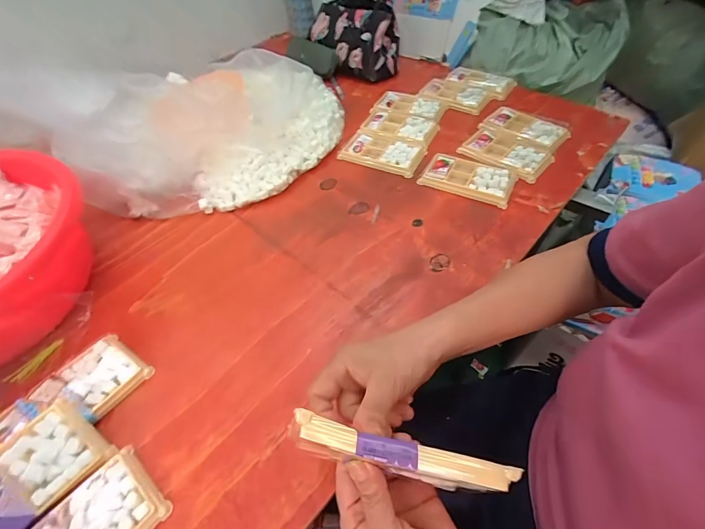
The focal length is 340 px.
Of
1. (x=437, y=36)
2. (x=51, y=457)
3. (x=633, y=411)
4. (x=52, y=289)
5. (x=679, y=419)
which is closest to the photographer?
(x=679, y=419)

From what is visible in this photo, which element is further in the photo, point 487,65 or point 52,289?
point 487,65

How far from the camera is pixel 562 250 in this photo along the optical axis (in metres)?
0.354

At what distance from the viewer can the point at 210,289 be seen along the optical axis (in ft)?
1.451

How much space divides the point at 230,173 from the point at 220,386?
322 millimetres

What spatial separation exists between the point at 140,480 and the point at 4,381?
0.216 meters

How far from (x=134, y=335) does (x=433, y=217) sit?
1.372 ft

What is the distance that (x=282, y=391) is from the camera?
0.365 meters

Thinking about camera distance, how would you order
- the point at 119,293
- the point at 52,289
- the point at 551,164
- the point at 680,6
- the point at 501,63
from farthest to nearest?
the point at 680,6 > the point at 501,63 > the point at 551,164 > the point at 119,293 > the point at 52,289

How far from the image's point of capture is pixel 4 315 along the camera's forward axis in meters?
0.340

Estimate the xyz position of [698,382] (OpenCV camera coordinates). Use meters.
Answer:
(0.193, 0.066, 0.192)

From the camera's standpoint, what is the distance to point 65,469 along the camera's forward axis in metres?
0.309

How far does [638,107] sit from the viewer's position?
1093 mm

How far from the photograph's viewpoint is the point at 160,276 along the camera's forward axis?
0.458 meters

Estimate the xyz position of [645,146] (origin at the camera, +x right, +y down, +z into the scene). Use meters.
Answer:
(0.793, -0.318, 0.929)

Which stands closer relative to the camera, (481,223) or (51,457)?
(51,457)

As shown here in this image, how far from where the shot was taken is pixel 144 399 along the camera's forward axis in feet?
1.200

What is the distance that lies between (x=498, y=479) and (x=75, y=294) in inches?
18.12

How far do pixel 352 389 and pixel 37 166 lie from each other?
48.9 cm

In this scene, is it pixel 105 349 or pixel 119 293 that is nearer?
pixel 105 349

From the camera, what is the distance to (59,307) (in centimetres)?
38.7

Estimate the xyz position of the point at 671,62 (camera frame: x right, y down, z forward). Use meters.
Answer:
(0.913, -0.579, 0.986)

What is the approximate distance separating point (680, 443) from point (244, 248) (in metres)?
0.461
